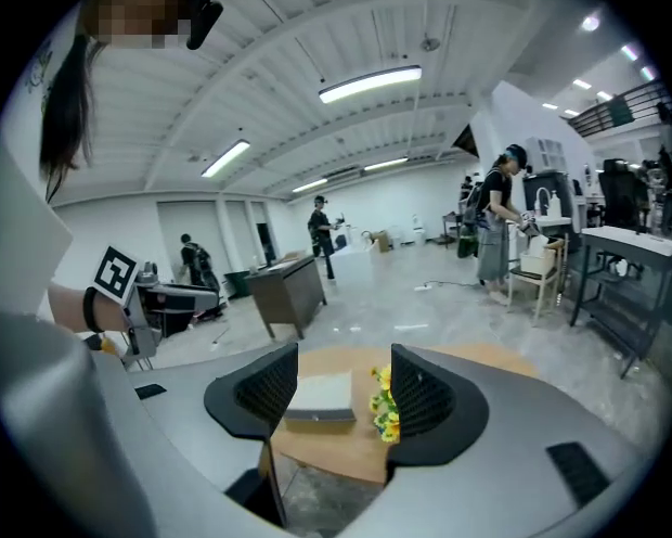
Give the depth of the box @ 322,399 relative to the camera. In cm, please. Approximately 42 cm
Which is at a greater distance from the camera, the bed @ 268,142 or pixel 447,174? No bed in view, so I can't say.
